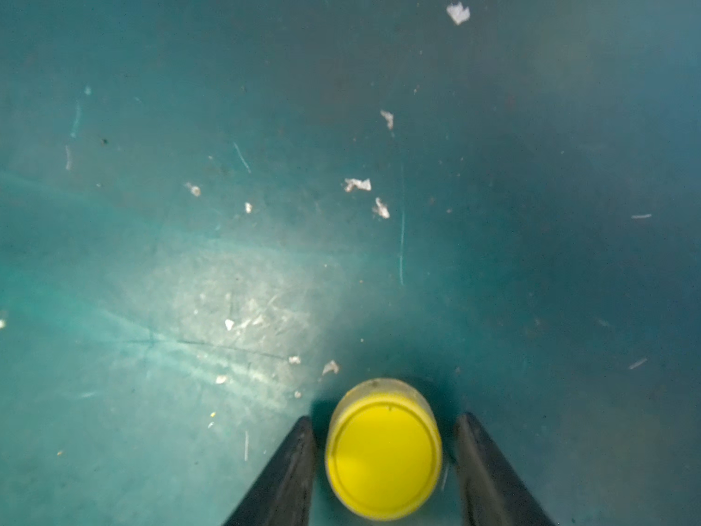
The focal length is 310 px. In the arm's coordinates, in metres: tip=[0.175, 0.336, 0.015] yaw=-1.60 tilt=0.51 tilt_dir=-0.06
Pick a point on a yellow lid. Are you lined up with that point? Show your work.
Yellow lid: pixel (384, 461)
Going straight down, the gripper lands at: (381, 438)
Offset right in the picture ~ 0.001 m
Offset up in the picture ~ 0.000 m
Picture right, in the arm's axes = (cos(yaw), sin(yaw)) = (cos(-1.60), sin(-1.60)) = (-0.029, -1.000)
Picture up, in the arm's axes = (-sin(yaw), cos(yaw)) = (1.000, -0.029)
Move = offset right * picture right + offset up * picture up = 0.001 * (-0.029, -1.000) + 0.000 * (1.000, -0.029) = (0.000, -0.001) m
New position = tip + move = (0.175, 0.336) + (0.000, -0.001) = (0.175, 0.335) m
Length of the move = sqrt(0.000**2 + (-0.001)**2) = 0.001 m
Lined up (within 0.02 m)? 0.001 < 0.02, so yes
